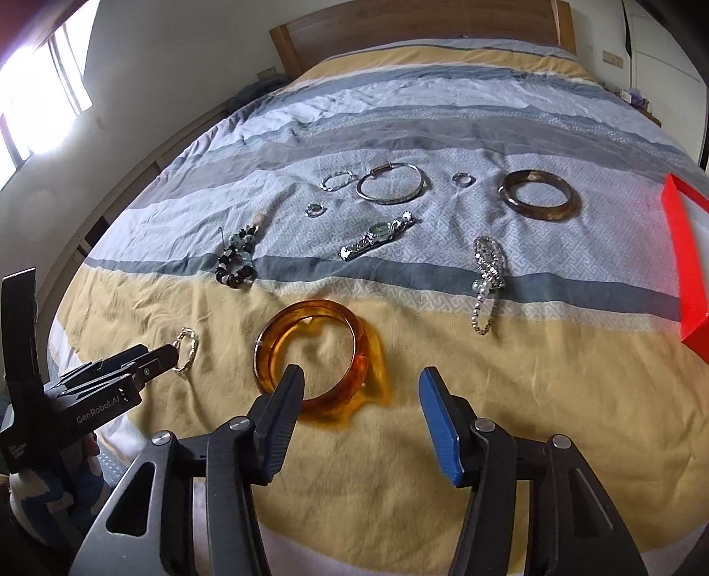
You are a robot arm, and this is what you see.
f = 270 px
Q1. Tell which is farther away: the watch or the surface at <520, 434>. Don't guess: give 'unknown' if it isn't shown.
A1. watch

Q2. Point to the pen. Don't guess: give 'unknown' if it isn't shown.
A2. unknown

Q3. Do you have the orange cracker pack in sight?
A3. No

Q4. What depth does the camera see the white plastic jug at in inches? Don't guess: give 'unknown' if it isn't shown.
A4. unknown

